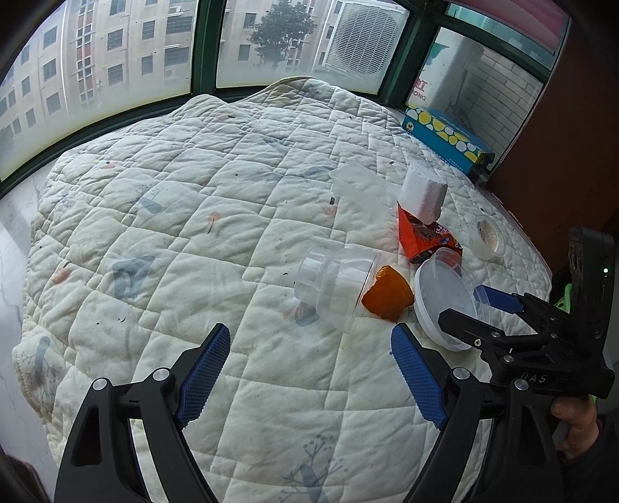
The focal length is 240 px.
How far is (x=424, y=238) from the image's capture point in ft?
0.75

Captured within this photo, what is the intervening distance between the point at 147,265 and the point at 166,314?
0.173 ft

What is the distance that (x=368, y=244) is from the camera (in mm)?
247

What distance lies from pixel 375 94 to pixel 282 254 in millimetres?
785

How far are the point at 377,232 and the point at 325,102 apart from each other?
0.41m

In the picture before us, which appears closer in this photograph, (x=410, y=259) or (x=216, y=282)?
(x=216, y=282)

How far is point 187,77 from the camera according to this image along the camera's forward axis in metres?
0.35

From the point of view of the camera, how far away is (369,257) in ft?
0.77

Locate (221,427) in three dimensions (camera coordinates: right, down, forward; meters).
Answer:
(-0.059, 0.110, 0.124)

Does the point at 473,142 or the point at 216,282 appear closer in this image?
the point at 216,282

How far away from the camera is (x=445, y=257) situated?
0.731 ft

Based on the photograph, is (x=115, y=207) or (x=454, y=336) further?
(x=115, y=207)

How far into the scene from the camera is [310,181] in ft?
0.95

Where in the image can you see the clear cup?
(336, 286)

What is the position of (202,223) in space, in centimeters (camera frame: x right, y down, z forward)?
(-10.4, -4.0, 21.5)

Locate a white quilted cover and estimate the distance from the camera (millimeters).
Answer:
(193, 231), 207 millimeters

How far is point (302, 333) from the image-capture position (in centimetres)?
17.7

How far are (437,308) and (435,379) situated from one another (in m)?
0.14

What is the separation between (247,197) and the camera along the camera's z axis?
24.8 cm
